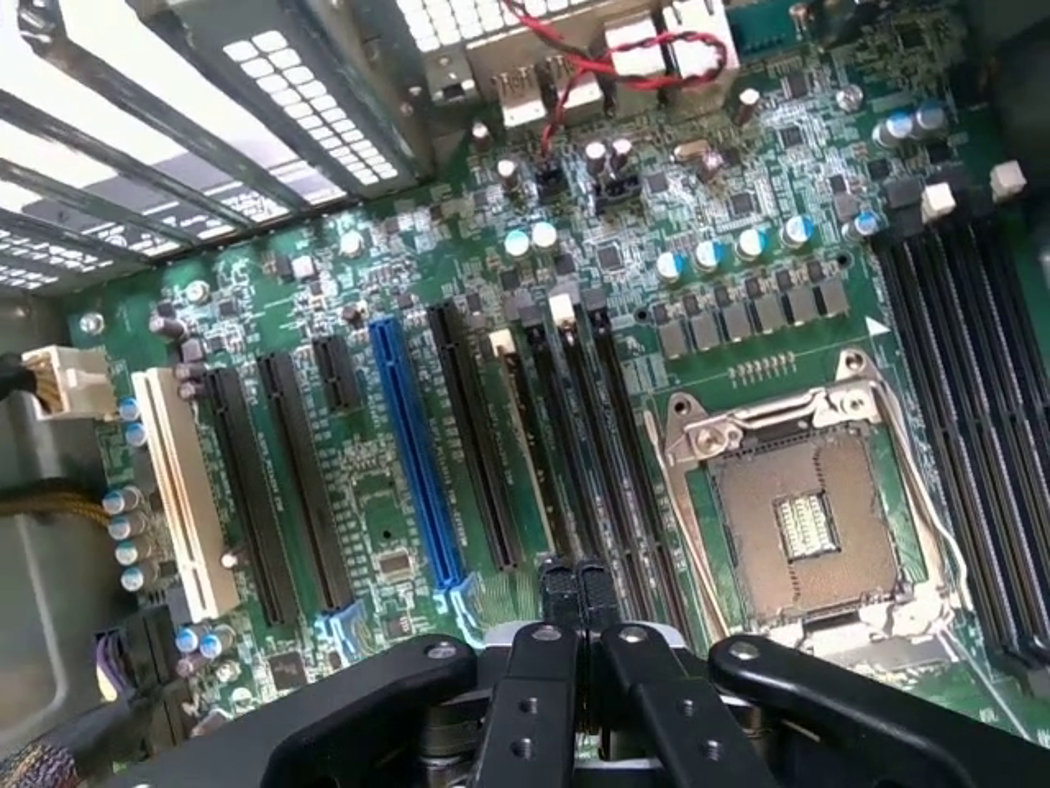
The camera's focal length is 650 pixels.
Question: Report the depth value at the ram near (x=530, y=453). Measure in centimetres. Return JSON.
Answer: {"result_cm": 21.4}

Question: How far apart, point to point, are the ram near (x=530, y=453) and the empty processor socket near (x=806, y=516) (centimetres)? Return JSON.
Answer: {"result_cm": 9.1}

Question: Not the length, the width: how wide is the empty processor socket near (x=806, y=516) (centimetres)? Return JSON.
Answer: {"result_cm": 4.8}

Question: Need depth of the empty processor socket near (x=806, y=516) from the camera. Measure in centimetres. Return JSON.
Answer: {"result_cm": 20.7}

